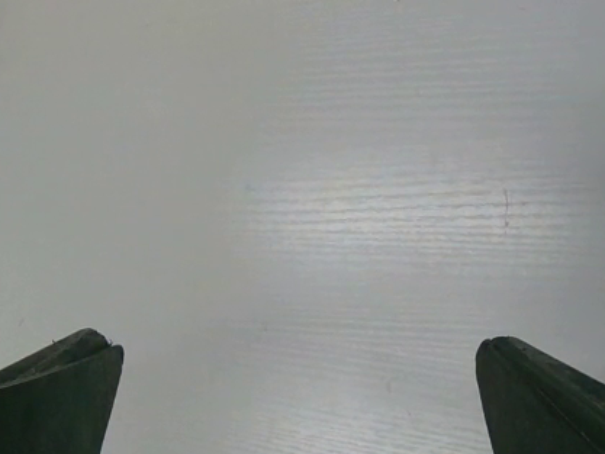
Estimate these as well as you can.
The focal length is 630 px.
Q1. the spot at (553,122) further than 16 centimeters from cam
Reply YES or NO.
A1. YES

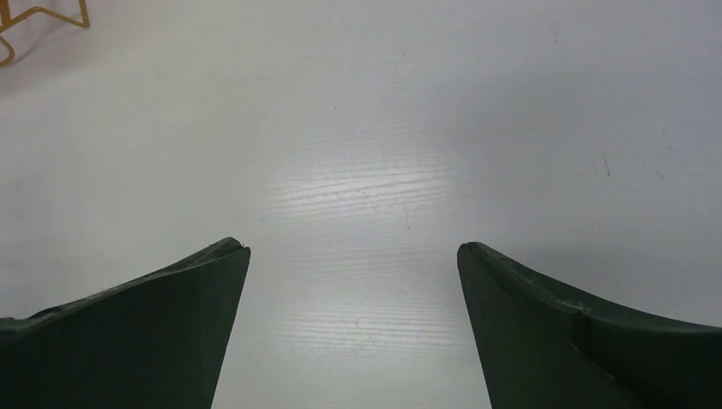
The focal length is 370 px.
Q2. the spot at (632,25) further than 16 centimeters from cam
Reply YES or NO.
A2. YES

